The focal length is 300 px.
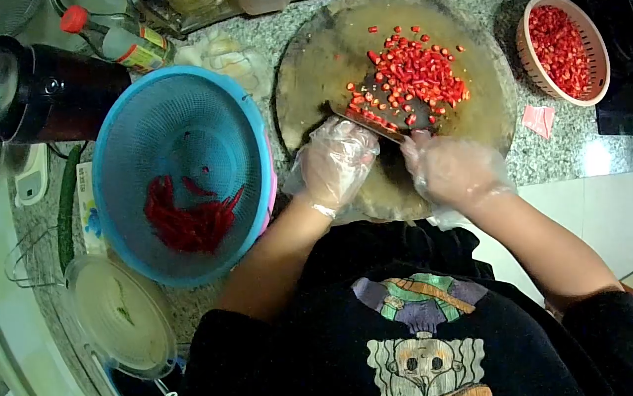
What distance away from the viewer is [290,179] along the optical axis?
15.67 inches

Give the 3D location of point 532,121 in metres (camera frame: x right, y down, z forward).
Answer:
(0.365, -0.147, 0.421)

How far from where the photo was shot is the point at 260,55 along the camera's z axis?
1.421 ft

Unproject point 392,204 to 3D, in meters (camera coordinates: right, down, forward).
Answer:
(0.107, 0.008, 0.418)

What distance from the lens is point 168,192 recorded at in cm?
44.2

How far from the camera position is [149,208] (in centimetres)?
44.8

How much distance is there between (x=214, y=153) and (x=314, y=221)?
7.41 inches

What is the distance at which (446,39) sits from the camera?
379mm

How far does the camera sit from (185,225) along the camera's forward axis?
1.479 feet

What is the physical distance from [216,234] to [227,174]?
0.303 feet

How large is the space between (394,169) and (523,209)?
0.189 metres

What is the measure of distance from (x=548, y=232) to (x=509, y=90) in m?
0.248

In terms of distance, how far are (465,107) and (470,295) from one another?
0.303 meters

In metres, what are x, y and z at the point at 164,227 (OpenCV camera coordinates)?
(-0.251, 0.040, 0.451)

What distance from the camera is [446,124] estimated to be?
1.311 ft

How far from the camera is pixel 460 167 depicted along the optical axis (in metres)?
0.297

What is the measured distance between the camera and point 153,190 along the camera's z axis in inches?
17.33

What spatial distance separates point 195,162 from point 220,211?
3.36 inches
